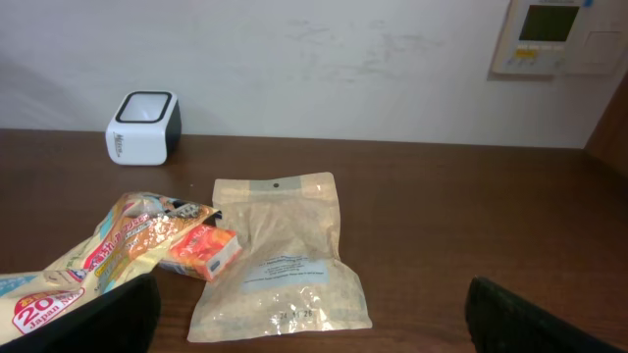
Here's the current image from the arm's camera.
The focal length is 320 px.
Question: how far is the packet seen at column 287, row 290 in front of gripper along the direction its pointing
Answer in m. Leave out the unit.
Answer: 0.128

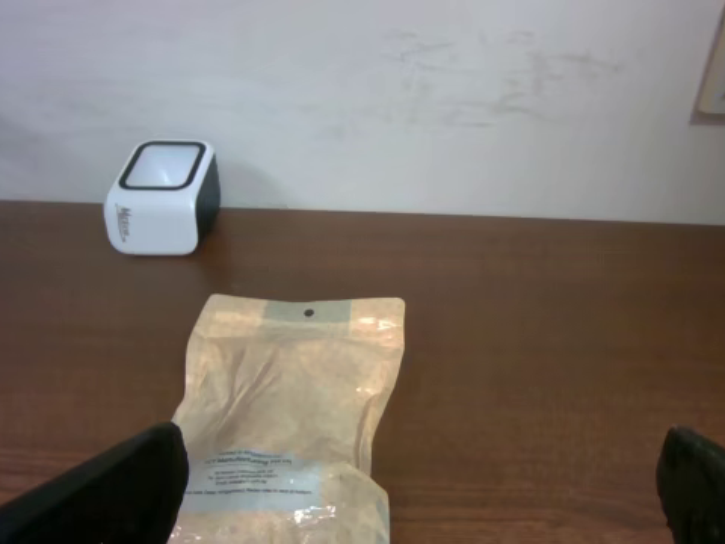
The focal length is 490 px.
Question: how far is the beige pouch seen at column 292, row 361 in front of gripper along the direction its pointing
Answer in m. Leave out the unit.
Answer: 0.203

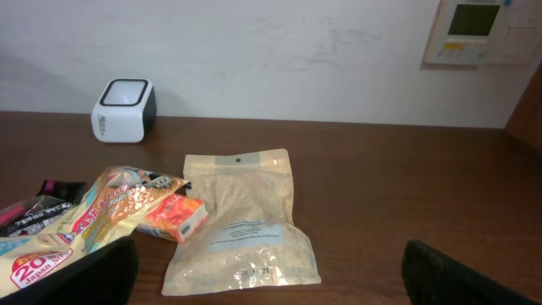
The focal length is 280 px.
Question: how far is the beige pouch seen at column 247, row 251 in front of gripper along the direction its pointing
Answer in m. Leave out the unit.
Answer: 0.128

